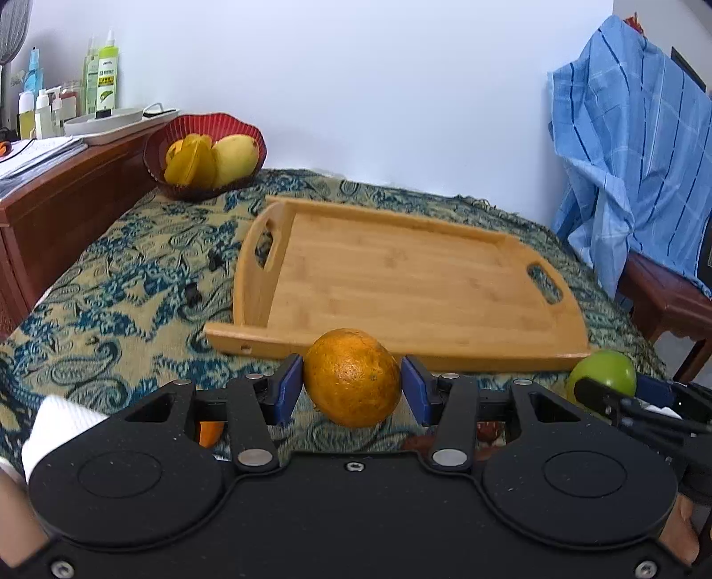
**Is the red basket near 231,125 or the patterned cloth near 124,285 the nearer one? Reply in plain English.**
Between the red basket near 231,125 and the patterned cloth near 124,285, the one more in the foreground is the patterned cloth.

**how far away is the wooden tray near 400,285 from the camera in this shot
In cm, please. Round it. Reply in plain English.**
The distance from the camera to the wooden tray near 400,285 is 34 cm.

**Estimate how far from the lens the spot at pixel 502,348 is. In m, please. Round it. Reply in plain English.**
The depth of the spot at pixel 502,348 is 0.26 m.

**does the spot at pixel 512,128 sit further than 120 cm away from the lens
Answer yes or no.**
no

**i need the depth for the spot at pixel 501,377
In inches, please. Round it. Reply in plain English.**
In camera coordinates, the spot at pixel 501,377 has a depth of 10 in.

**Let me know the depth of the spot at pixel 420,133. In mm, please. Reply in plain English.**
The estimated depth of the spot at pixel 420,133 from the camera is 698 mm.

